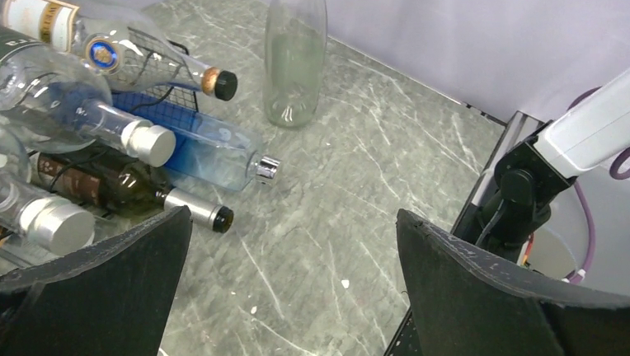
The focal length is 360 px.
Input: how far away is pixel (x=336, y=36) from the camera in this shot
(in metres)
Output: Roughly 0.786 m.
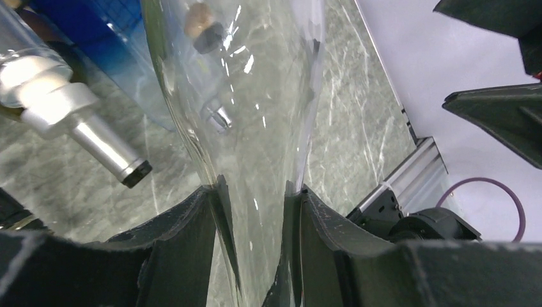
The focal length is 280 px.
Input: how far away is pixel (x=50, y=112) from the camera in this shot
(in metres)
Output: Roughly 0.128 m.
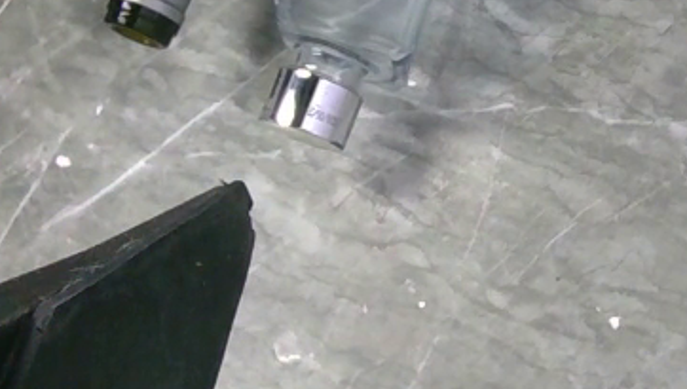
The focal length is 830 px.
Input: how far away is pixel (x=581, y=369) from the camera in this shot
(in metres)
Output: Roughly 0.320 m.
